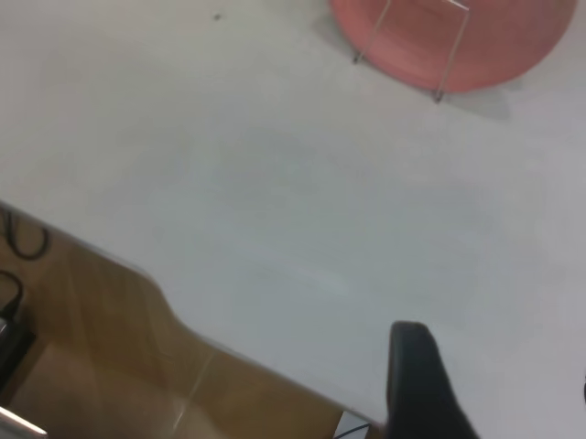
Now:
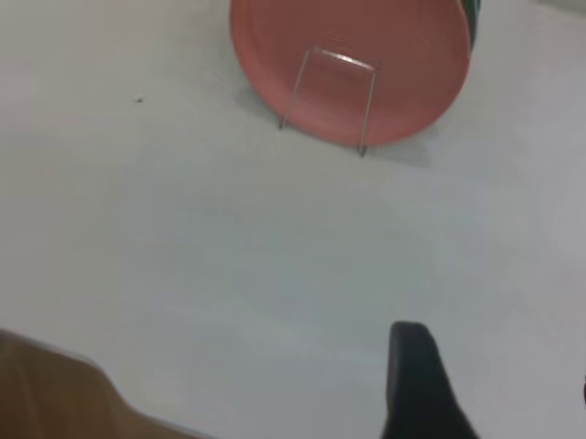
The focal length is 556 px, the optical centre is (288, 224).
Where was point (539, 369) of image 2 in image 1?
out of view
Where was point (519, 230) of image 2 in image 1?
out of view
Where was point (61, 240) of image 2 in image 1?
[129, 152]
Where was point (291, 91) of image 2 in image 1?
[373, 23]
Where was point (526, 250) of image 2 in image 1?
out of view
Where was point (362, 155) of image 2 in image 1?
[437, 100]
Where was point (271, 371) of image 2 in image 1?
[317, 306]
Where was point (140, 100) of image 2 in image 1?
[218, 16]
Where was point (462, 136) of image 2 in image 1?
[548, 93]
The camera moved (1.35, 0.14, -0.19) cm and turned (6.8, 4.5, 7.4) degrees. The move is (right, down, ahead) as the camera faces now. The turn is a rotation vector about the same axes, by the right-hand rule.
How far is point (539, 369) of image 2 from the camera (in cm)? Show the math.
In image 1: out of view, so can't triangulate
Estimated depth ~ 45.1 cm
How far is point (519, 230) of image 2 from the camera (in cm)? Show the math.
In image 1: out of view, so can't triangulate
Estimated depth ~ 51.6 cm
